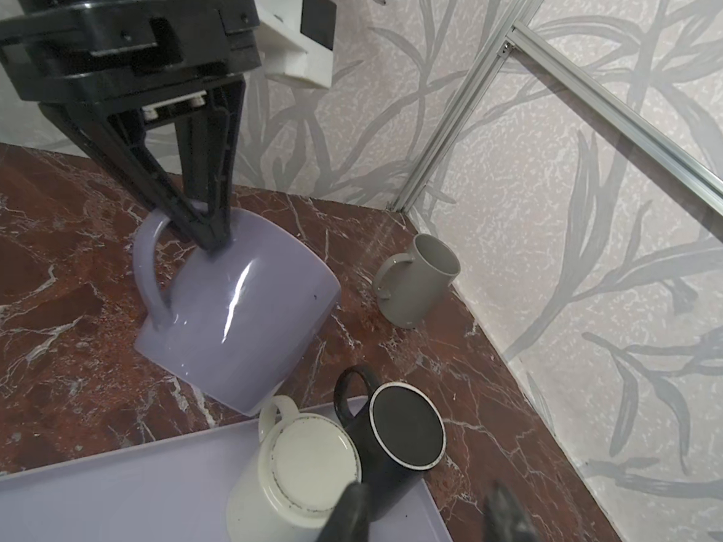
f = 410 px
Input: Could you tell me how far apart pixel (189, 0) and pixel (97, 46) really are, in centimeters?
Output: about 3.5 cm
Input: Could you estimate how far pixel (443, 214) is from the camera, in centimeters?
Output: about 85.6 cm
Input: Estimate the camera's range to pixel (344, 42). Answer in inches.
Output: about 25.6 in
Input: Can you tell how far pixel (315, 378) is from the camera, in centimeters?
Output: about 49.2 cm
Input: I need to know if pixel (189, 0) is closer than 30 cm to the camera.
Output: yes
